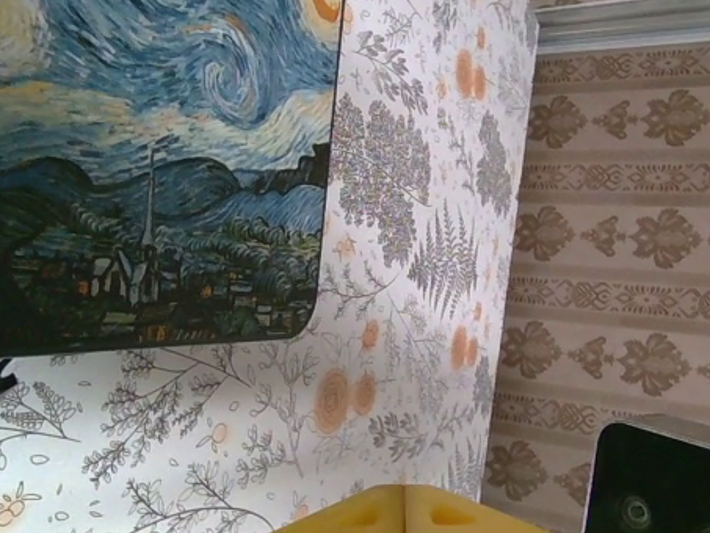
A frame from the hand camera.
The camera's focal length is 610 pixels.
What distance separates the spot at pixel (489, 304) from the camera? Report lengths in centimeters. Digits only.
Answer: 62.5
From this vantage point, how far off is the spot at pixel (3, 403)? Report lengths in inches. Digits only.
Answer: 7.5
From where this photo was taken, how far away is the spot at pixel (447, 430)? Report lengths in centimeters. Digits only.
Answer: 53.9
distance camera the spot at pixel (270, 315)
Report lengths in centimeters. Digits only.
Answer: 18.1
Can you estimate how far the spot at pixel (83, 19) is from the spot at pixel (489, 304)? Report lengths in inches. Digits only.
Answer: 21.5
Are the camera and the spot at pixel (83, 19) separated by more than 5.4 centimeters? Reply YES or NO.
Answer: YES.
